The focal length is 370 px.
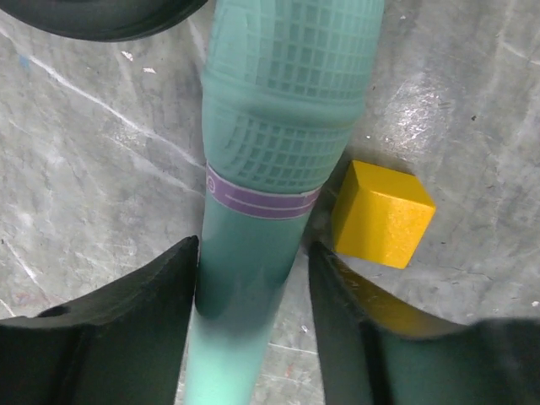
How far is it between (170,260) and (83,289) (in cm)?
8.9

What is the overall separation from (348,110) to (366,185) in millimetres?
31

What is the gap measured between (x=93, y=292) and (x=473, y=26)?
0.133 m

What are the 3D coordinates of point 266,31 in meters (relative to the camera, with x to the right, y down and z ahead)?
(-0.001, -0.037, 0.078)

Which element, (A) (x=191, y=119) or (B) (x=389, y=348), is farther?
(A) (x=191, y=119)

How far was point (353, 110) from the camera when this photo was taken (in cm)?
9.4

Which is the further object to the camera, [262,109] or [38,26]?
[38,26]

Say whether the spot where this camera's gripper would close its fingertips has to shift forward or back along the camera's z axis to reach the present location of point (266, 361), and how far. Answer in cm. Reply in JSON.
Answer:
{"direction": "forward", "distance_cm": 3.6}

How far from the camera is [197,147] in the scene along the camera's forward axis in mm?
138

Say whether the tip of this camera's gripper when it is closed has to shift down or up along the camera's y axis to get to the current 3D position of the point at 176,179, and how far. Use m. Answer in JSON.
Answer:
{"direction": "up", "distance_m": 0.028}

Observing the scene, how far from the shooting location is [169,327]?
10.2 centimetres

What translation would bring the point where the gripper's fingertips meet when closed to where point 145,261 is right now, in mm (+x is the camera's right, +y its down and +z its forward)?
(-50, 9, 16)

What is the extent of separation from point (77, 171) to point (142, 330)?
9.4 centimetres

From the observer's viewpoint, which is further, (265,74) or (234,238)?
(234,238)

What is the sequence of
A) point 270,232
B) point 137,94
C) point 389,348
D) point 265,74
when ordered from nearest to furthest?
1. point 389,348
2. point 265,74
3. point 270,232
4. point 137,94

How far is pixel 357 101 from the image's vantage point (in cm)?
9.3

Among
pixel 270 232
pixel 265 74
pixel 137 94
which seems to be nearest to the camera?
pixel 265 74

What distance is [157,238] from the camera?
0.519ft

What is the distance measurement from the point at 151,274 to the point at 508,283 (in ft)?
0.464

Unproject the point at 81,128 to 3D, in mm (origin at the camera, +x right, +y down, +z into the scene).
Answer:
(-73, -28, 139)

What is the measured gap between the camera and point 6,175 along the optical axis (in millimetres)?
152

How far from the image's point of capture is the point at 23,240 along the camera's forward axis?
167 millimetres

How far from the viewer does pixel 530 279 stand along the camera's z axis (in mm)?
148

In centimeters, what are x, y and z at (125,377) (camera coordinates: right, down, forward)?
(-2.8, 3.4, 7.1)

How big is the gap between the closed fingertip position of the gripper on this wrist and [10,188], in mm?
108

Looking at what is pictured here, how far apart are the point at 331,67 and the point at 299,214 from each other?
0.143 ft

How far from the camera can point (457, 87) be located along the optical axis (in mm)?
119
